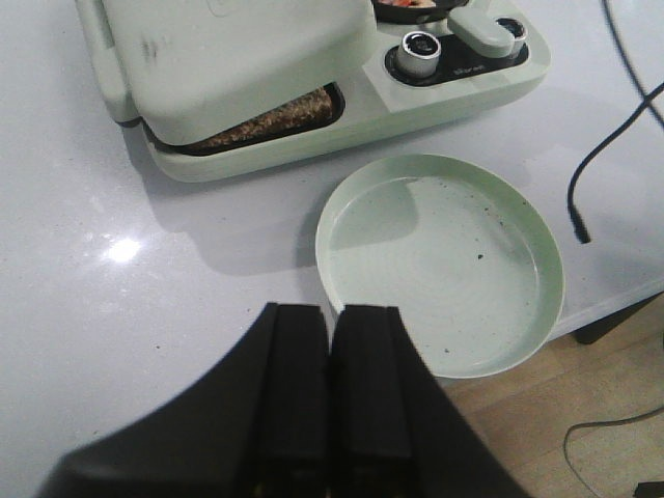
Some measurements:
Give me the depth of pixel [354, 148]. Report lengths in mm.
Answer:
439 millimeters
Pixel [60, 248] or pixel [269, 453], farther from camera?
Answer:
pixel [60, 248]
How far into the scene is pixel [580, 311], counting from the camera? Report lengths in mm.
Answer:
382 millimeters
I need the actual distance from pixel [354, 148] to pixel [60, 248], not the on-screen one. Report lengths in mm.
Answer:
239 millimeters
